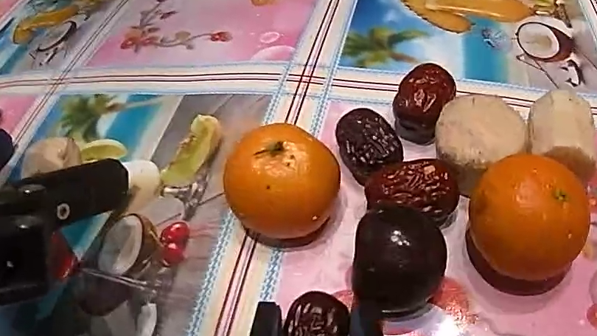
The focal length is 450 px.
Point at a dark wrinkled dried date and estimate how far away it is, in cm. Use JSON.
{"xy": [425, 184], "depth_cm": 13.5}
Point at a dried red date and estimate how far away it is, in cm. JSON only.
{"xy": [318, 317], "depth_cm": 11.8}
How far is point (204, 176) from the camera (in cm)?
16.9
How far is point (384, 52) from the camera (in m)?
0.197
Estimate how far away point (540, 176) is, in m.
0.112
